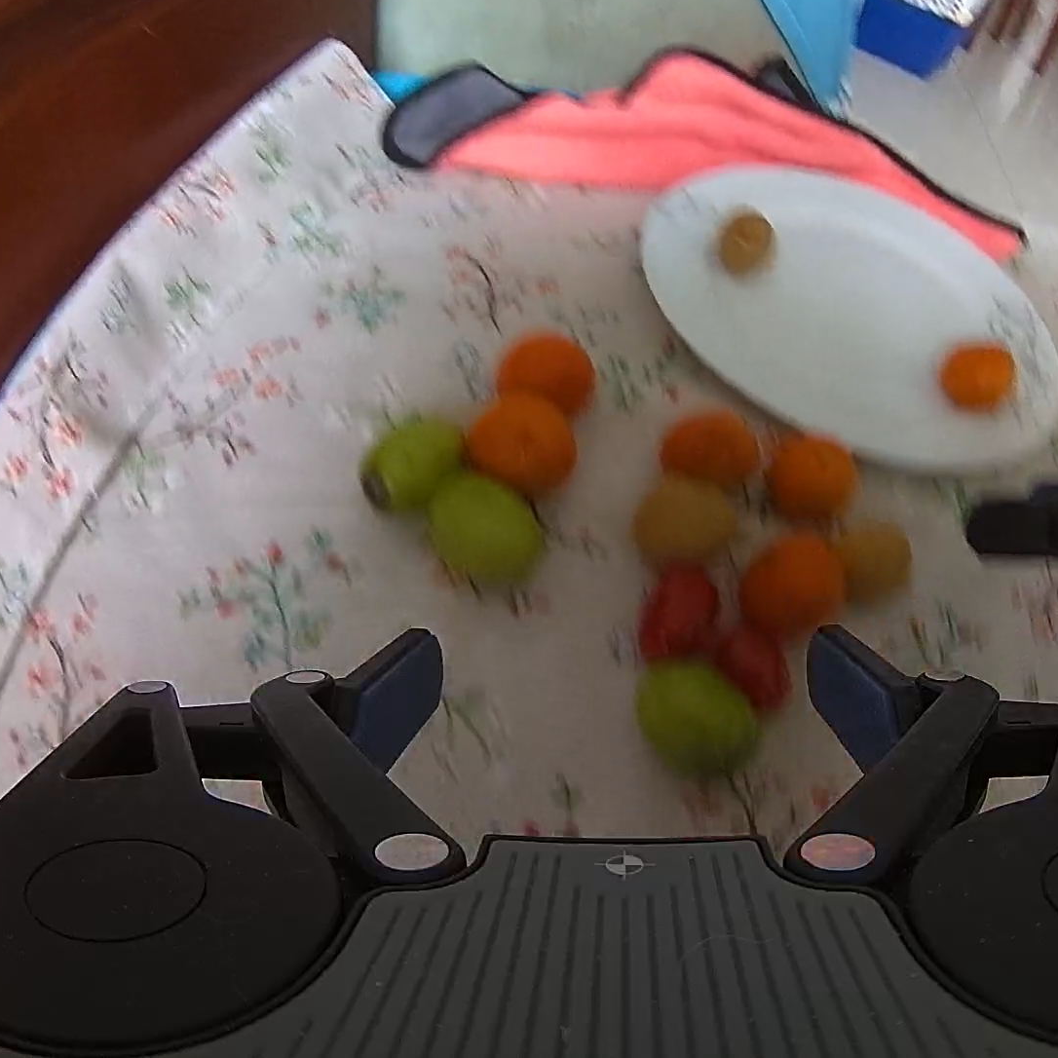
width check, the orange at (519, 444) vs 8cm: is it wider
(A) Yes
(B) No
=> B
narrower than 2cm, the green fruit at (487, 532)?
(A) Yes
(B) No
=> B
I'm wondering how far the white plate at (839, 334) is from the green fruit at (487, 532).
(A) 9.1cm
(B) 18.5cm
(C) 37.4cm
=> B
